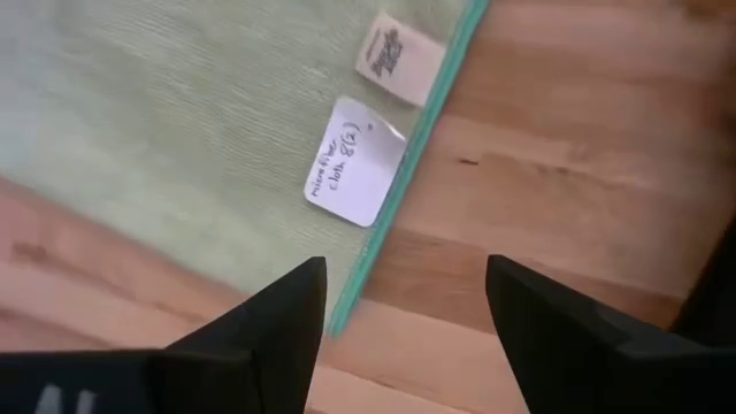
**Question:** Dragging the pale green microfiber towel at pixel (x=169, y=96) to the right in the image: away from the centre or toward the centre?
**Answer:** Toward the centre

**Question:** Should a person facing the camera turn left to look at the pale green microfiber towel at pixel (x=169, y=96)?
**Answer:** No

